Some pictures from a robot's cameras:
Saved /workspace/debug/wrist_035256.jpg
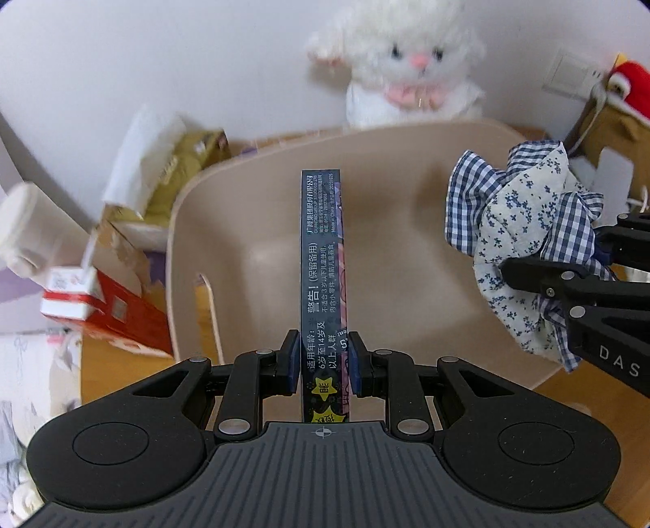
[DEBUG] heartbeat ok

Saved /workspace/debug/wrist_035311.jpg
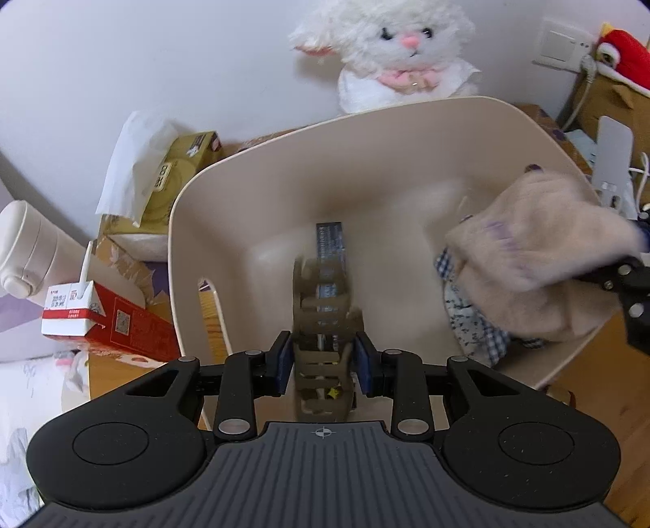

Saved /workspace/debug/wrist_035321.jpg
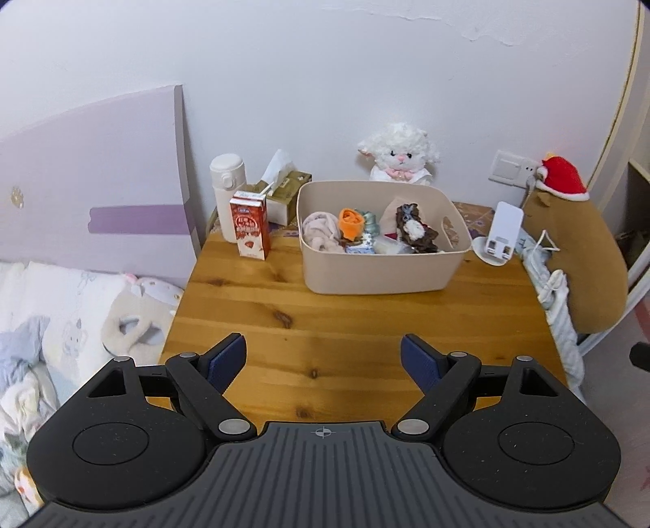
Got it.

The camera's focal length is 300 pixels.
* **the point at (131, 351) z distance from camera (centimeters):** 57.6
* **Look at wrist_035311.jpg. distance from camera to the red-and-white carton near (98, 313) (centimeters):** 15.6
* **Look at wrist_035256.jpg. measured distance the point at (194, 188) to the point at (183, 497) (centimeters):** 21.2
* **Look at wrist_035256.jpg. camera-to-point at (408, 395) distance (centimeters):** 7.5
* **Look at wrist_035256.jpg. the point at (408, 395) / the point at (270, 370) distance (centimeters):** 4.9
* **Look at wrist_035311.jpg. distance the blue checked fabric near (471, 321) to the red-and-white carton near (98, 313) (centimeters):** 28.0
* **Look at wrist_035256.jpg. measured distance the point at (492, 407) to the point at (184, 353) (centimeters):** 17.9
